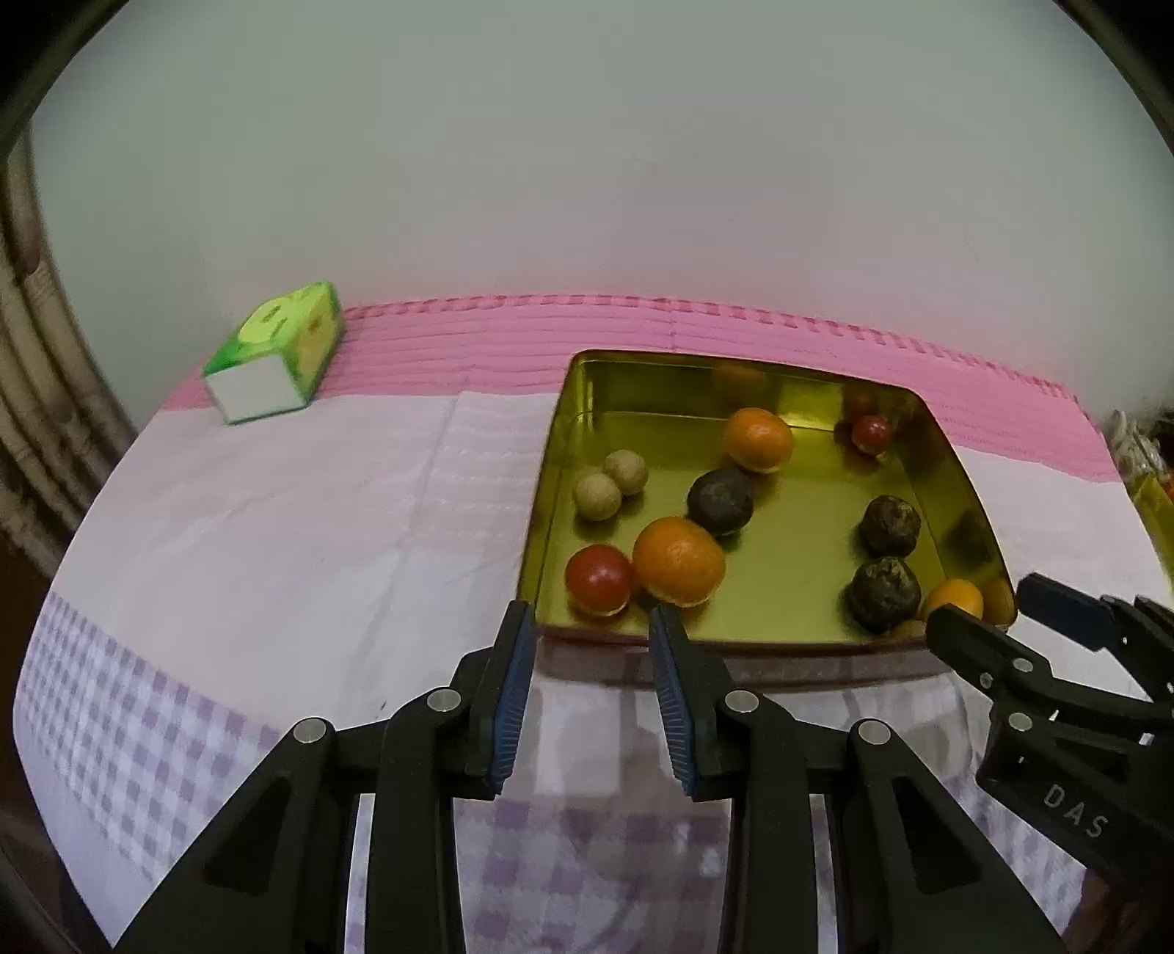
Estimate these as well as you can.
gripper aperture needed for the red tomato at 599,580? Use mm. ~30 millimetres
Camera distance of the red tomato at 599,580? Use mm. ~189 millimetres
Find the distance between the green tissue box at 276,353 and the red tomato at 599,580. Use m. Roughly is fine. ~0.30 metres
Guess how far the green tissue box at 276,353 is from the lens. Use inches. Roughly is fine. ~11 inches
